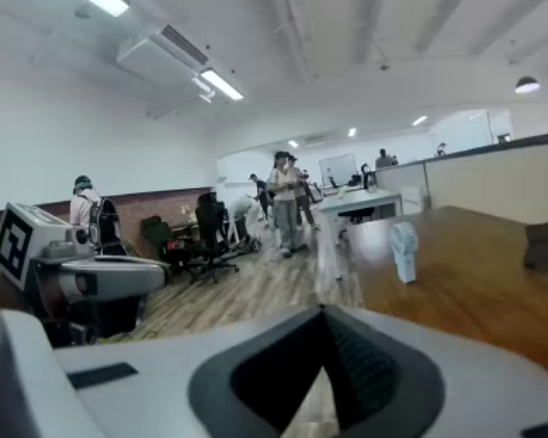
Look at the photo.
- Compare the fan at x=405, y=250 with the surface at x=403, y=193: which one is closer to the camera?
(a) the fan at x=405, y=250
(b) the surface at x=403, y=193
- a
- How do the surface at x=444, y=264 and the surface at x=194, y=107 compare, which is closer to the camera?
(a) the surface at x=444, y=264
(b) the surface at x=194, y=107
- a
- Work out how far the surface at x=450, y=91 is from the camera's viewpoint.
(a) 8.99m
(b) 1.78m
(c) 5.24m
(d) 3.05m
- d
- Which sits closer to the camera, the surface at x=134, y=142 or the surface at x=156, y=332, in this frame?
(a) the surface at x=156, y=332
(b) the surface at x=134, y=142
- a
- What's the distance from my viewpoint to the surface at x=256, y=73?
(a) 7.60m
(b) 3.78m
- b
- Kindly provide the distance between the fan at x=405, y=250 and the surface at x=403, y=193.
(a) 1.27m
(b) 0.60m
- a
